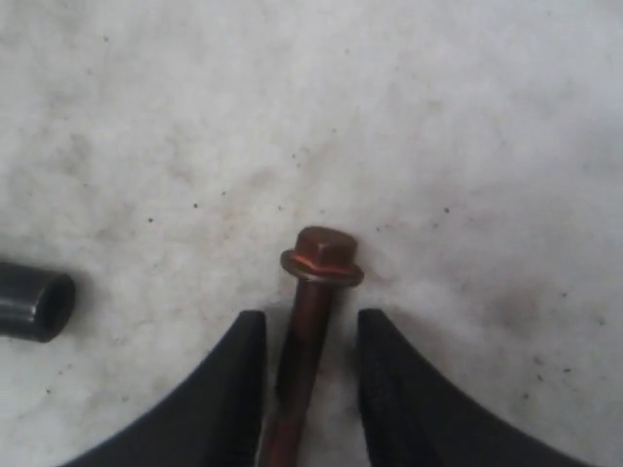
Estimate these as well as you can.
In the actual world, the surface at (161, 311) is how far from the surface at (405, 107)? Answer in millimeters. Answer in a sentence. I'd say 83 mm.
Give me the range from the camera to the surface at (405, 107). Answer in millimeters. Tell me briefly. 119 mm.
What is the distance between the surface at (570, 231) and the surface at (131, 115), measured point to point? Answer in millimeters. Tell me briefly. Roughly 115 mm.
does the surface at (570, 231) sit further than 300 mm away from the lens
True or false? False.
